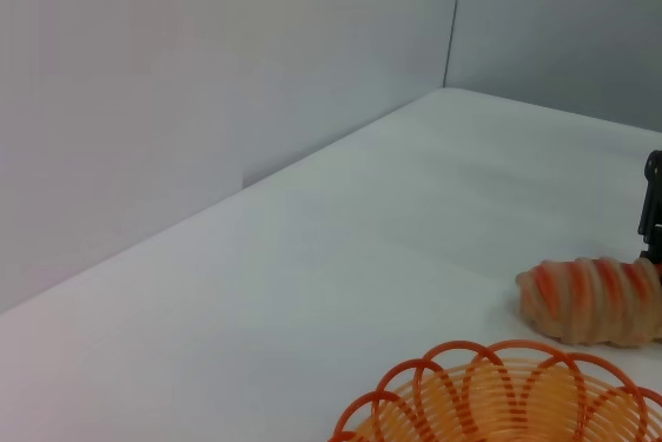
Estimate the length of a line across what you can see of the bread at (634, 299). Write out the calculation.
Physical size: about 4.7 cm
Endpoints: (634, 262), (634, 347)
Size in the image = 347 - 262 = 85 px
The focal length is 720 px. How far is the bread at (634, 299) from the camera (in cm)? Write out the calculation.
Depth = focal length * physical size / size in the image = 720 * 4.7 / 85 = 39.8 cm
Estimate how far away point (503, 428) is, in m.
0.321
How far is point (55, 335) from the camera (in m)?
0.386
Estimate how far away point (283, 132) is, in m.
0.567
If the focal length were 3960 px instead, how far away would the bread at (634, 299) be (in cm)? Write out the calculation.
Depth = focal length * physical size / size in the image = 3960 * 4.7 / 85 = 219.0 cm
